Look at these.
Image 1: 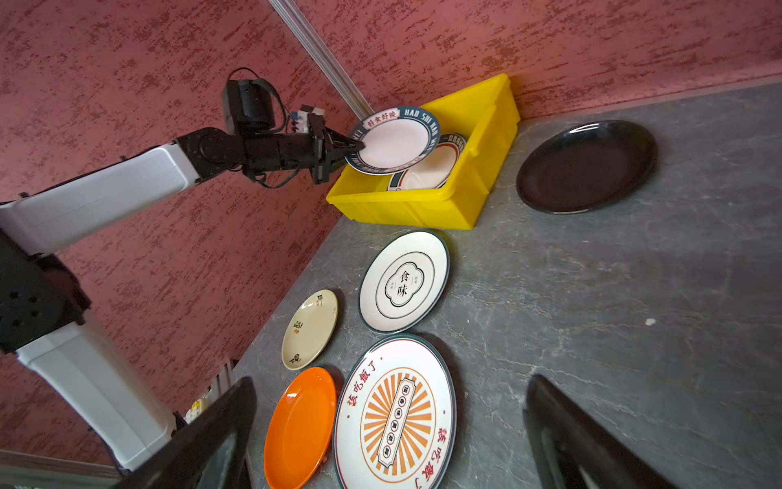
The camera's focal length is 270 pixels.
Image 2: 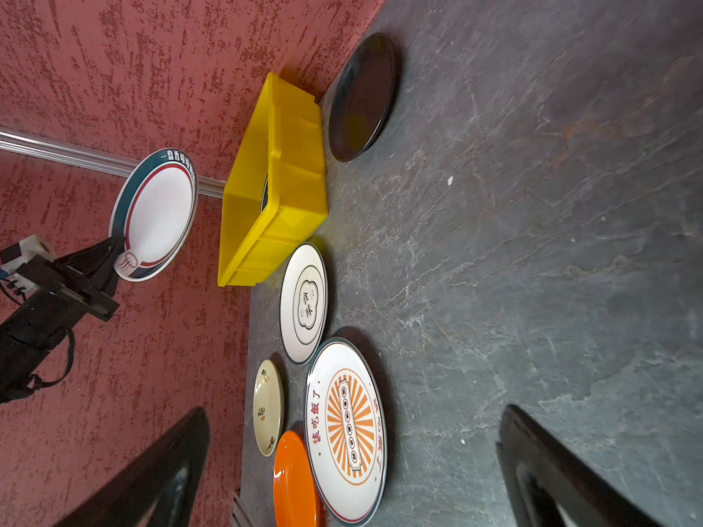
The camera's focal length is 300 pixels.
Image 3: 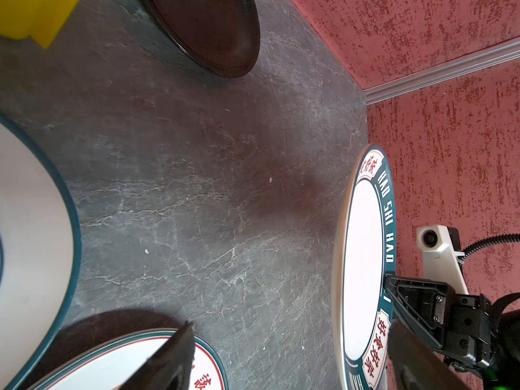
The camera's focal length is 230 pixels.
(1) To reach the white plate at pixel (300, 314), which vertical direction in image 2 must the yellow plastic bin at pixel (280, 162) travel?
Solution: down
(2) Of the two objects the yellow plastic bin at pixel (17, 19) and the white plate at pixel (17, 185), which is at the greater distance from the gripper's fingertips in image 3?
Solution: the yellow plastic bin
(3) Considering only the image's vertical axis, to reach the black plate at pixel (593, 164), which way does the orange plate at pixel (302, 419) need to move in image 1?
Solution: up
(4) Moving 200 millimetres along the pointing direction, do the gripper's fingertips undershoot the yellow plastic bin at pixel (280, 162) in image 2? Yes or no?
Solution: yes
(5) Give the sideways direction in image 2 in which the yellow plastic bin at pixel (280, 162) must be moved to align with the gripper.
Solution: right
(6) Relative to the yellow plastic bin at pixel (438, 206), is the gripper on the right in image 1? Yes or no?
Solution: no
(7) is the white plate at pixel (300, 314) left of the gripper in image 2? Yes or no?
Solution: yes
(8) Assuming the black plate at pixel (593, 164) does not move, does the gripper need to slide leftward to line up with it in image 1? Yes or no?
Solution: no
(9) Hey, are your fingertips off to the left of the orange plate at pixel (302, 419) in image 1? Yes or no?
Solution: no
